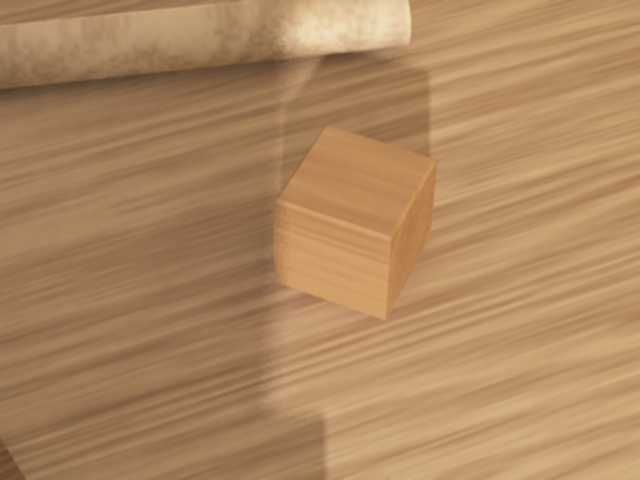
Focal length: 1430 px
the block near 354,221 camera distance ... 47 centimeters
measured depth of point 197,286 ... 51 centimeters
farthest of point 22,55 and point 61,418 ... point 22,55
point 263,164/point 305,219 closer to camera ... point 305,219
direct distance the block near 354,221–point 22,55 ... 17 centimeters
